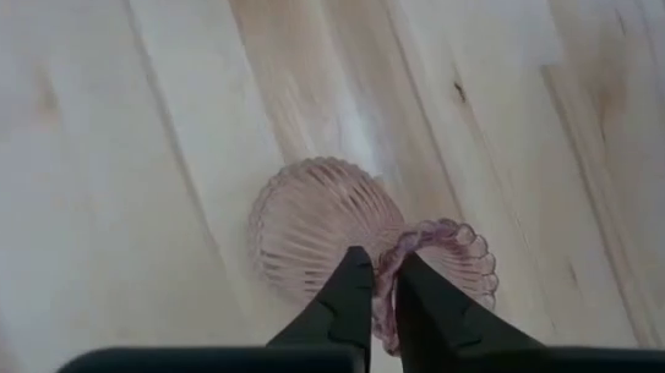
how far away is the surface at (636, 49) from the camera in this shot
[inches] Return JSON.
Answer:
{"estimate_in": 9}
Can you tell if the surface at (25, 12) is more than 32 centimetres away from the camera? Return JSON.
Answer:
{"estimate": false}
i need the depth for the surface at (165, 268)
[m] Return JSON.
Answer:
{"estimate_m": 0.18}
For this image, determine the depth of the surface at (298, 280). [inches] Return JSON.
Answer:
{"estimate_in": 6}
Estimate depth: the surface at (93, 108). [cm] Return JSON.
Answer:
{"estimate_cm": 18}
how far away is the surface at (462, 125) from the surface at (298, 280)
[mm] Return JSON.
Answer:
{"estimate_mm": 120}
